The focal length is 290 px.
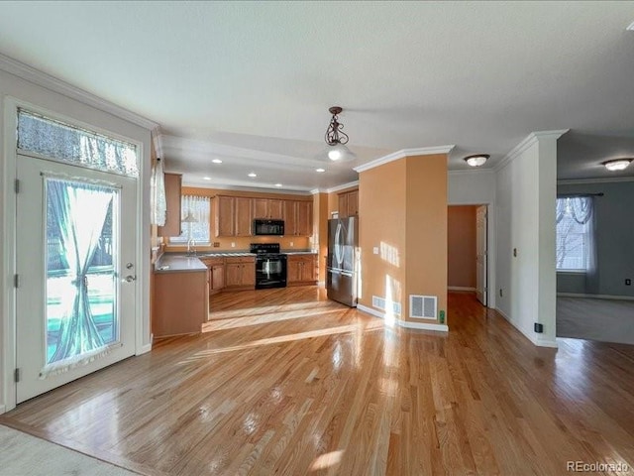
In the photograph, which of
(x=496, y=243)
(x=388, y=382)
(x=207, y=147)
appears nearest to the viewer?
(x=388, y=382)

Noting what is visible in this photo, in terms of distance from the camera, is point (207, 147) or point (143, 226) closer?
point (143, 226)

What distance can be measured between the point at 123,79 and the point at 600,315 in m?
7.40

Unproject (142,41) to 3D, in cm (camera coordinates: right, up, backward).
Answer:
(-110, 123, -180)

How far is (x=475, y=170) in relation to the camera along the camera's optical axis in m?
5.30

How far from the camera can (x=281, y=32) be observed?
171 cm

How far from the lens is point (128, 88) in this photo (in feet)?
7.96

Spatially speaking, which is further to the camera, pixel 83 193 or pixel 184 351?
pixel 184 351

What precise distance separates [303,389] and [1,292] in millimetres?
2395

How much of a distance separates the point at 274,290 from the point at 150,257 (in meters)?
3.84

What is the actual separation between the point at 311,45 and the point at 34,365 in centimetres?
319

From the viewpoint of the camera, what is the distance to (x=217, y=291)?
6500 mm

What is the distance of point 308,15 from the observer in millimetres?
1570

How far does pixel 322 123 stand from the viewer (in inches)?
122

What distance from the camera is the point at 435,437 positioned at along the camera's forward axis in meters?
1.86

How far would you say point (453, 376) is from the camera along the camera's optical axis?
2.69 m

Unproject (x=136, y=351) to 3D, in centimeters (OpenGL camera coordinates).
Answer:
(-197, -124, -313)

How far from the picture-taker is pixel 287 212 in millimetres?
7652

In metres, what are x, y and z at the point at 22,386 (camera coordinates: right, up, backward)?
(-2.28, -1.15, -2.22)

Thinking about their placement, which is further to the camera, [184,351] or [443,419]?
[184,351]

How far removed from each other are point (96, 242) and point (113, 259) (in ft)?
0.79

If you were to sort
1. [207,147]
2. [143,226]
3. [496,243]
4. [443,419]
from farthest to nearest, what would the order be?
[496,243] → [207,147] → [143,226] → [443,419]

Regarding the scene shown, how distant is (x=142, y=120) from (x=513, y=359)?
15.5 ft
